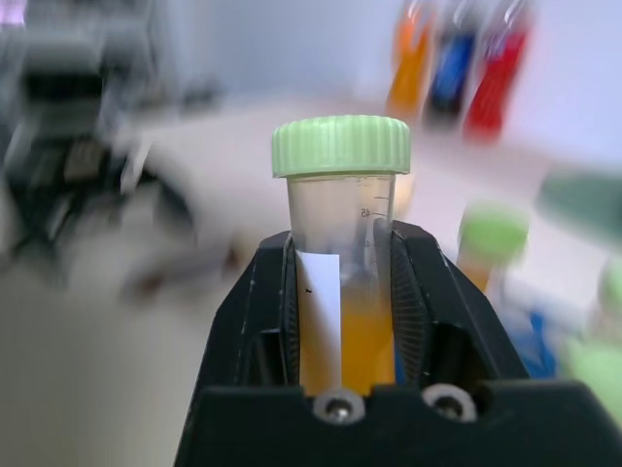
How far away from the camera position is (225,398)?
2.24 inches

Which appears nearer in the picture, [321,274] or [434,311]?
[434,311]

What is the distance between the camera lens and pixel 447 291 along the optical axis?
7.0 cm

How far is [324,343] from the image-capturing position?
89 mm

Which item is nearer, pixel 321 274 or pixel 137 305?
pixel 321 274

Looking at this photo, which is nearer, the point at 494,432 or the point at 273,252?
the point at 494,432

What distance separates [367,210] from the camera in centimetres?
8.5

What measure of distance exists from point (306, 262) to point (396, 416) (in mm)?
42

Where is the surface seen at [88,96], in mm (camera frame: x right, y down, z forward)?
(-121, -76, 213)

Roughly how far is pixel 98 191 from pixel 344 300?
20.1 centimetres

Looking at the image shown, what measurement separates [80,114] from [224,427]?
0.218 metres

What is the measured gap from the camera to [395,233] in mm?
93

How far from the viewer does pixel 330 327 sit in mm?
88

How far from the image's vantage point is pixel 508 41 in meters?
0.583

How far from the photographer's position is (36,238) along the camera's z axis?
0.204 meters

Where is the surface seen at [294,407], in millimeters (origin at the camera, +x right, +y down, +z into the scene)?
(-2, 25, 55)

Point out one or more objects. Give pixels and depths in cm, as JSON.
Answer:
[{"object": "yellow tube", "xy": [339, 242], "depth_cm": 8.5}]
